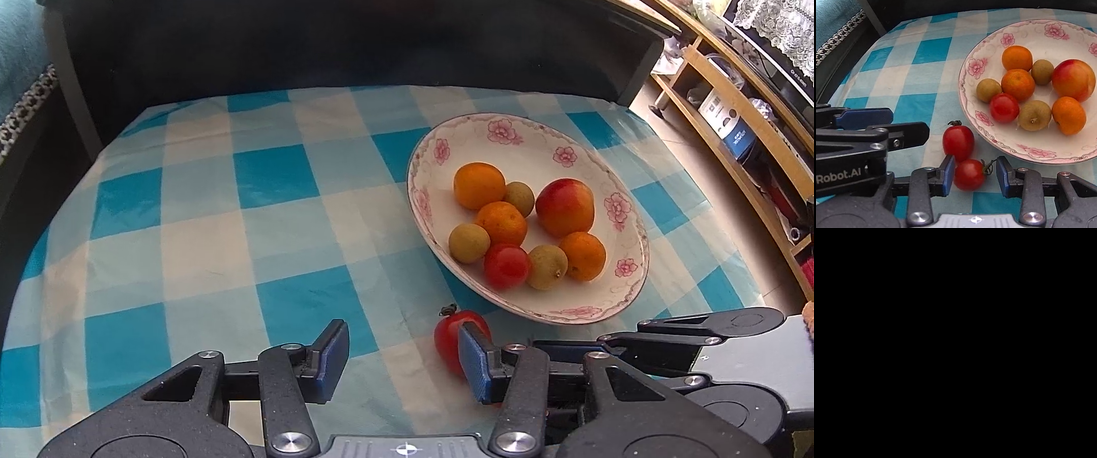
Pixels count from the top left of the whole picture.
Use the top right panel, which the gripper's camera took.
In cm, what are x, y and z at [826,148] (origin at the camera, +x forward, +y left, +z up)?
(7.7, 6.4, -1.6)

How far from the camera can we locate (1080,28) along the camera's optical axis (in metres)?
0.181

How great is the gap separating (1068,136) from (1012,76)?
0.077 metres

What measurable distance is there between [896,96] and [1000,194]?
182mm

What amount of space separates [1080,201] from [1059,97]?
129 mm

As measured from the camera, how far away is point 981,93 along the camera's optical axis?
0.185 metres

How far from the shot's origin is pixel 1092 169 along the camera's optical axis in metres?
0.137

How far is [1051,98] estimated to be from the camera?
0.179 meters

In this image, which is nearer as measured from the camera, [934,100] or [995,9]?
[934,100]

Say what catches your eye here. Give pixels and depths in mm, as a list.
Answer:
- stemmed tomato (958, 143): 167 mm

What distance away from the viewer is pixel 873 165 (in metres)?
0.086

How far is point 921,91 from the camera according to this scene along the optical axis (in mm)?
247

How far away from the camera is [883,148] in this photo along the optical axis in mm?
92

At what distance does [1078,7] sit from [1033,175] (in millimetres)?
299

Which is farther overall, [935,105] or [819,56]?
[819,56]

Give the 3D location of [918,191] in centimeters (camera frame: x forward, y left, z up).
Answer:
(7.6, 1.7, -3.2)

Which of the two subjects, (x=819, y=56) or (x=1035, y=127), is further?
(x=819, y=56)

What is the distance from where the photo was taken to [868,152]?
0.082 metres
